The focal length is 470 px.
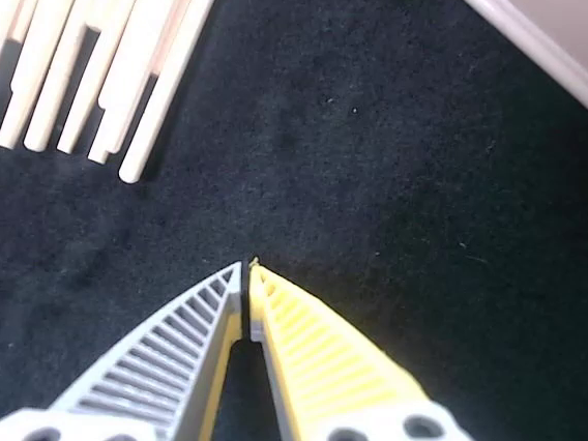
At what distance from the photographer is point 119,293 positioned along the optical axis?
157 millimetres

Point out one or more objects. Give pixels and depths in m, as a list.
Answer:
- basket (529, 13): 0.144 m

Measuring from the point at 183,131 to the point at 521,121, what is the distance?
0.106 metres

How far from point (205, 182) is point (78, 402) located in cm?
8.4

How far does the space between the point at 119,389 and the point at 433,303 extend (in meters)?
0.095

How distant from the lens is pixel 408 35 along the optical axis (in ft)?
0.482

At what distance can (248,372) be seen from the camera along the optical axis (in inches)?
5.87

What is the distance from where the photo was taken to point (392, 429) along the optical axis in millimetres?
74

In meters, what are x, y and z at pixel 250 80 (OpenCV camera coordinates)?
(-0.014, -0.045, 0.150)

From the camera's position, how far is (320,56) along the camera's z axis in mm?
147

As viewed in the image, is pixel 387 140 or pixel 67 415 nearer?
pixel 67 415

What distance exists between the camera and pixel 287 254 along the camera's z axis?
14.8 cm

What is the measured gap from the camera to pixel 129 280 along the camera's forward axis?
0.157 metres

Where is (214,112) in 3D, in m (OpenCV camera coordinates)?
(-0.026, -0.035, 0.152)

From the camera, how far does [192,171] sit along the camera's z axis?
154 millimetres

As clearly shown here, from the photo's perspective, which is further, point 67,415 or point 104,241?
point 104,241
